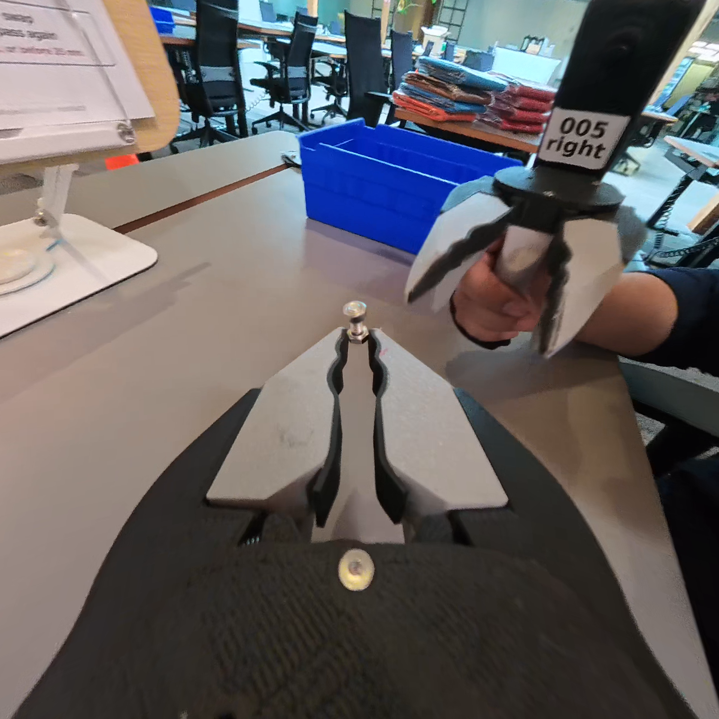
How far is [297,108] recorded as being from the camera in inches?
147.02

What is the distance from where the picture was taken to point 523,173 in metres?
0.196

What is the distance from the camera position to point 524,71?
2.520 m

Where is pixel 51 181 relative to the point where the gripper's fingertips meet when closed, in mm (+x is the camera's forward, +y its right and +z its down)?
(125, -283, -150)

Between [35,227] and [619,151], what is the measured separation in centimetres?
53.4

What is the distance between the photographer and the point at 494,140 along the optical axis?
4.612ft

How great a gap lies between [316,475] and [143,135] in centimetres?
33.5

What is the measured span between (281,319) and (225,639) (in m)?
0.277

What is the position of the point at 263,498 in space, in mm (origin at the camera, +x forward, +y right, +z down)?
(64, -20, 30)

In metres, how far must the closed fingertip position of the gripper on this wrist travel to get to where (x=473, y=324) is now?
0.135

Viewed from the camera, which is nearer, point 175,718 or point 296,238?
point 175,718

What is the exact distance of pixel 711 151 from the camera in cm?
227.1

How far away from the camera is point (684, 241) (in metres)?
2.896

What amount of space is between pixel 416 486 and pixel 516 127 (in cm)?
199.4

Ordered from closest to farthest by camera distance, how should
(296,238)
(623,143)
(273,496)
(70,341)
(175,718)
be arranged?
(175,718)
(273,496)
(623,143)
(70,341)
(296,238)

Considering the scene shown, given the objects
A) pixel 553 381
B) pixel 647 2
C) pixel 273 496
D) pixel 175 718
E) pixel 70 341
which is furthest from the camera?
pixel 553 381

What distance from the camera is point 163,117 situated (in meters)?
0.266

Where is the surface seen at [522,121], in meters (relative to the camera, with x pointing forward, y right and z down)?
(1.494, 0.806, -1.179)

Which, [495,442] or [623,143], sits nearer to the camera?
[495,442]

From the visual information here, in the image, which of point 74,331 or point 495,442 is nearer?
point 495,442

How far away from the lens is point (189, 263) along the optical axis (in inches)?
13.39

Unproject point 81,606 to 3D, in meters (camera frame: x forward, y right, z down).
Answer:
(0.144, -0.133, 0.118)

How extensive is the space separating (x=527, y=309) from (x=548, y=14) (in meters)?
7.597

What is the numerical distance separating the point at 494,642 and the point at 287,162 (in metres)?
0.751

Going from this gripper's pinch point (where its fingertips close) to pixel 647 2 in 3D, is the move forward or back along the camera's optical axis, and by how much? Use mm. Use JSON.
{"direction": "back", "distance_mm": 22}

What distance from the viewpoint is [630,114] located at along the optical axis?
6.32 inches

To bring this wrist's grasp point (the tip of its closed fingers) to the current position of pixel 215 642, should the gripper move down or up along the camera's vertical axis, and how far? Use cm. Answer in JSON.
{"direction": "down", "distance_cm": 5.4}
